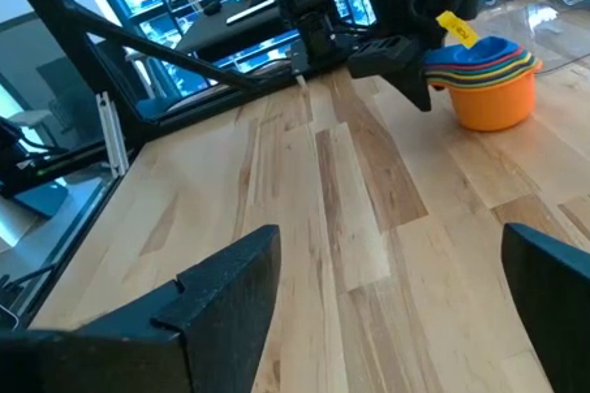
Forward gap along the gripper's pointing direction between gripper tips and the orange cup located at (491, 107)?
29.7 cm more.
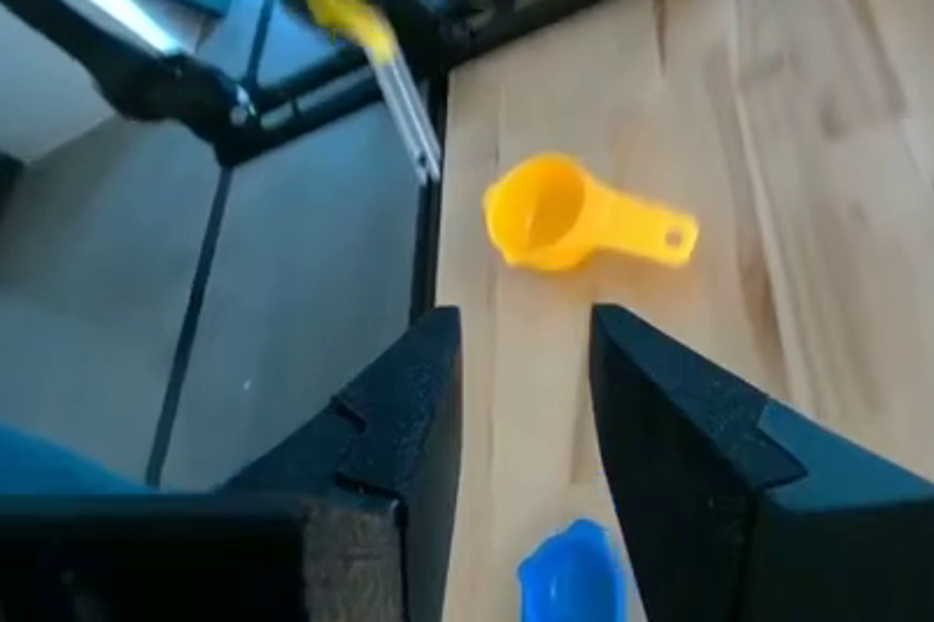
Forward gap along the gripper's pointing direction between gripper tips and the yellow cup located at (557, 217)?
36.4 cm more.
